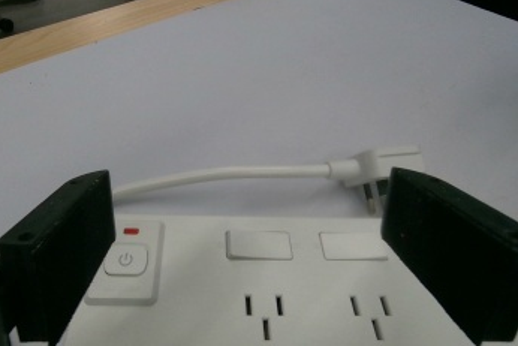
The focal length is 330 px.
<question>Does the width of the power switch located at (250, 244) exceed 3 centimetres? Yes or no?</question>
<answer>no</answer>
